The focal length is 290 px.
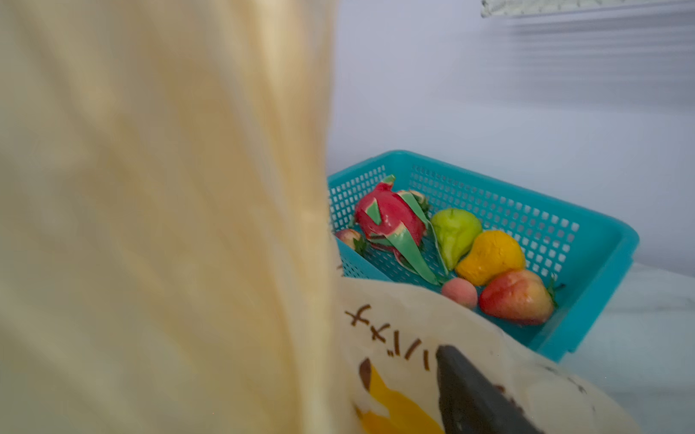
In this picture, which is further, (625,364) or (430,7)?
(430,7)

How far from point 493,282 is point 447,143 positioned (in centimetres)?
24.4

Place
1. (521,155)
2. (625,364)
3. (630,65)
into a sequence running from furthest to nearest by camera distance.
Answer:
(521,155) → (630,65) → (625,364)

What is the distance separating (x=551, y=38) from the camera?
0.388 metres

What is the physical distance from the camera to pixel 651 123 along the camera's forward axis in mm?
383

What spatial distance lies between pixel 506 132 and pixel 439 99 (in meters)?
0.115

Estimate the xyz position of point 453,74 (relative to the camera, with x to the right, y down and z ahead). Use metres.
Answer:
(0.168, -0.215, 0.465)

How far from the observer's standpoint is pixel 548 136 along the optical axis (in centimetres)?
44.2

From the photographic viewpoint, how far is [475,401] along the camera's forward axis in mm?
75

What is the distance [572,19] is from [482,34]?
10.1cm

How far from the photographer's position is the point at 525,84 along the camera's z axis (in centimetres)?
42.6

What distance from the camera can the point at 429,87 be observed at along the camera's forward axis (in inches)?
19.35

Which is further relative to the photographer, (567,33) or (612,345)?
(567,33)

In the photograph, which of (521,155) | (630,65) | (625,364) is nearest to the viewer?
(625,364)

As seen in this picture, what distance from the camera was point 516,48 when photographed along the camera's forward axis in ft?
1.346

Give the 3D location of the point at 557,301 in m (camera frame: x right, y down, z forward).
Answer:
(0.238, 0.089, 0.358)

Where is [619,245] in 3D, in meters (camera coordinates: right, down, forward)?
(0.272, 0.026, 0.317)

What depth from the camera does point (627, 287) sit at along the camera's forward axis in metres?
0.412

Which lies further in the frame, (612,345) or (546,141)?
(546,141)

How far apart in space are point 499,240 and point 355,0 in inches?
16.97

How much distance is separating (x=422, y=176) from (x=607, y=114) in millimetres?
248

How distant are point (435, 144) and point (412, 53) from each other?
15.2 centimetres

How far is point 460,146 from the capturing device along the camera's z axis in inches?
20.20
